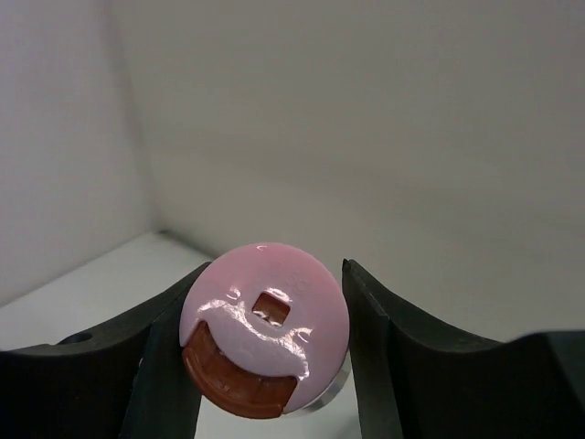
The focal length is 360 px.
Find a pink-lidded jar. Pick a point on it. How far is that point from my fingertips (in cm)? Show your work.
Where the fingertips would meet: at (281, 269), depth ≈ 14.9 cm
Pink-lidded jar: at (265, 328), depth ≈ 9.8 cm
Ahead = object depth - fingertip depth = 9.8 - 14.9 = -5.1 cm
Right of the fingertips ≈ -0.3 cm
Down from the fingertips ≈ 1.0 cm
Straight-line distance = √(ahead² + right² + down²) = √((-5.1)² + (-0.3)² + 1.0²) = 5.2 cm
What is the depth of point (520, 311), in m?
0.468
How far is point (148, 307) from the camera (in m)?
0.095
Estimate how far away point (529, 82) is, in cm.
35.8
